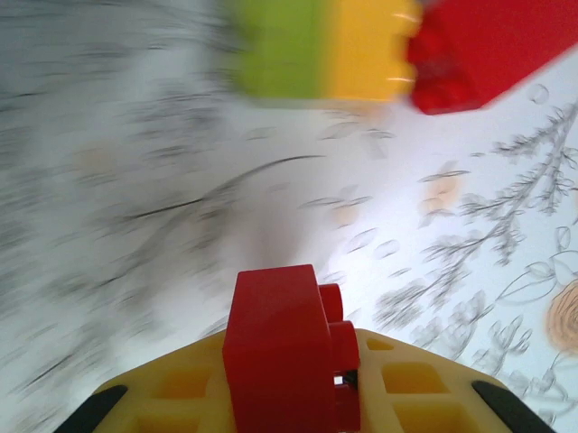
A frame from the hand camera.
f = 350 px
If I'm looking through this camera, how far away is point (201, 255)? In meters, please. 0.129 m
If I'm looking through this camera, how far away is the red brick near (275, 347)? In meters, please. 0.062 m
If I'm looking through this camera, how far away is point (459, 277)? In meters, please. 0.142 m
If I'm looking through this camera, how far away is point (422, 34)? In meters, please. 0.095 m
